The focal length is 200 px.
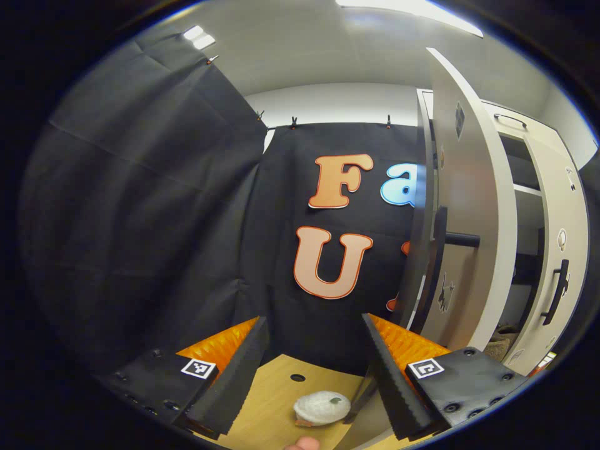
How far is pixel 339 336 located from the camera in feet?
2.543

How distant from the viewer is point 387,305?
0.726 metres

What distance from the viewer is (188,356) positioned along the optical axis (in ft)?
0.243

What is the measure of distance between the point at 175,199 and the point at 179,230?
0.120 metres

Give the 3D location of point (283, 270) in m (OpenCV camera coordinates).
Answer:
(-0.083, 0.249, 0.947)

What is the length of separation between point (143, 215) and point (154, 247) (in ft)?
0.393

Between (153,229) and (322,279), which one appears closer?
(153,229)

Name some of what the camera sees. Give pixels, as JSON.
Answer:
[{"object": "brown shoe", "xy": [499, 347]}, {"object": "wooden tabletop", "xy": [270, 400]}]

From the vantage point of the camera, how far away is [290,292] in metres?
0.911

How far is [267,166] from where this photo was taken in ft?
3.431

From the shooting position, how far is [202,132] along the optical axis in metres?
0.636

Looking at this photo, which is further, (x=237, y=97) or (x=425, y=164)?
(x=237, y=97)

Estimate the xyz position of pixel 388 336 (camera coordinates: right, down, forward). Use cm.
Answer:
(5.6, 8.2, 10.1)

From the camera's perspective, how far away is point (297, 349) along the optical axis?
85.3 cm

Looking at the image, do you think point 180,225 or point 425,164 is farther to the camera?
point 180,225

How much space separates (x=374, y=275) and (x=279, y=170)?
77.1 cm

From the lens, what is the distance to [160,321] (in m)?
0.491

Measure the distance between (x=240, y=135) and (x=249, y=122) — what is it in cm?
14.4
